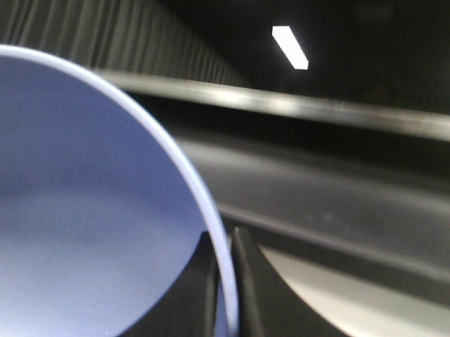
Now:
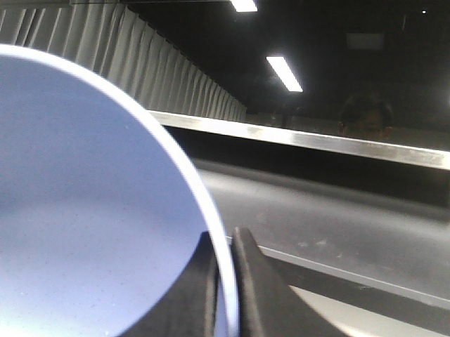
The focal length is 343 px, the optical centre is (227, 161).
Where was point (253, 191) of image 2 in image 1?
[258, 164]
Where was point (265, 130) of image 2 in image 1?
[271, 102]
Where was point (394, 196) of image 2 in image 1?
[403, 171]
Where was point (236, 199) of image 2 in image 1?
[241, 173]
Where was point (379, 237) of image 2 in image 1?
[387, 212]
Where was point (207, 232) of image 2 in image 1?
on the gripper
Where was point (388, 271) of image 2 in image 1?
[395, 245]
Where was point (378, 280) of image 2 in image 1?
[385, 254]
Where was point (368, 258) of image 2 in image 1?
[375, 232]
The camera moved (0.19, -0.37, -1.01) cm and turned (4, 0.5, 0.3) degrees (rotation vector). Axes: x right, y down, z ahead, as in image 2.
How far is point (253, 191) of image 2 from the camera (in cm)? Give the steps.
Match in image 1: (258, 164)
Lens distortion: small
Without the rotation = (258, 164) rotated by (-4, -0.5, -0.3) degrees = (255, 188)
Disparity in y = 188 - 191 = -3 px, too small to triangulate
Depth by eye ≈ 38.5 cm
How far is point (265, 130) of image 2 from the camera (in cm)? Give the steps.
Match in image 1: (271, 102)
Lens distortion: small
Without the rotation = (271, 102) rotated by (-4, -0.5, -0.3) degrees = (267, 126)
Disparity in y = 126 - 130 = -4 px, too small to triangulate
Depth by eye ≈ 37.0 cm
